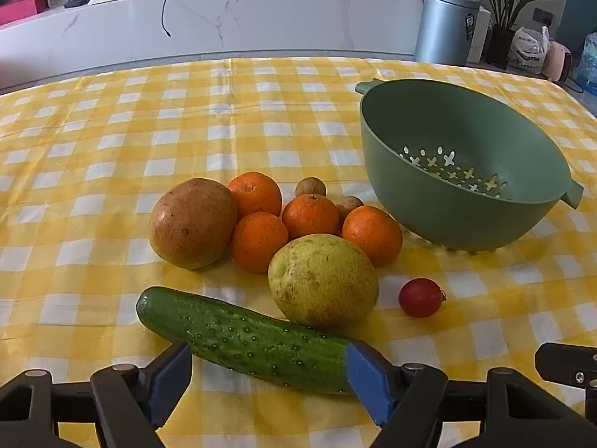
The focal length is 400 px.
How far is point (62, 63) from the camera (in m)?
1.513
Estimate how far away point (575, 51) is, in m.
1.787
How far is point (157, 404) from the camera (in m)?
0.100
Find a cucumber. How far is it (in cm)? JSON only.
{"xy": [251, 341], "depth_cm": 22.1}
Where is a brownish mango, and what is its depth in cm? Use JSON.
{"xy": [192, 224], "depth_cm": 26.0}
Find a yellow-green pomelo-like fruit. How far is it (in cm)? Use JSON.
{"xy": [323, 288], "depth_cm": 22.2}
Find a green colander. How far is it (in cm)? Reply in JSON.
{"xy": [461, 174], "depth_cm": 38.6}
